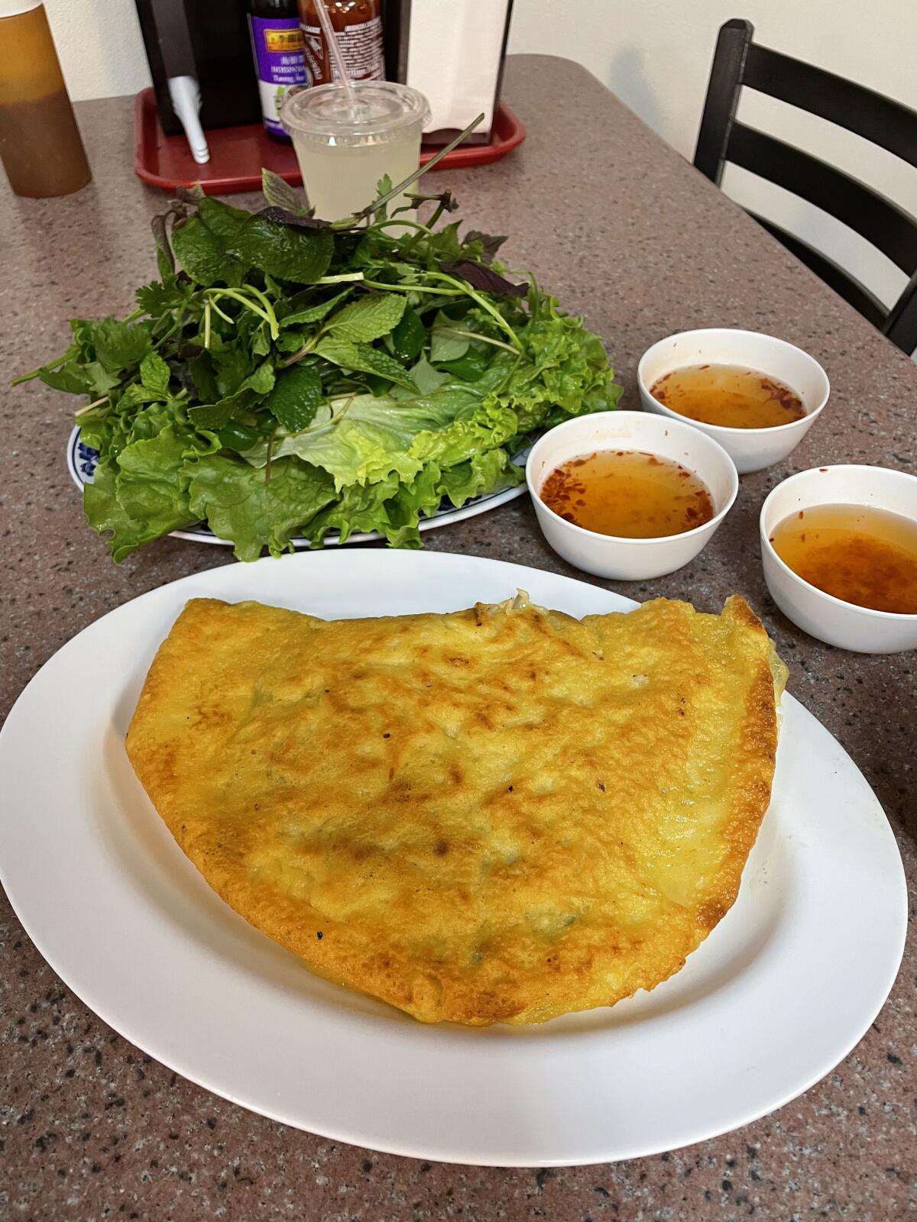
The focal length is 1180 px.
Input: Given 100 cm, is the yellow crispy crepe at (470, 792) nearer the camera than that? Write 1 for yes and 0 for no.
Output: 1
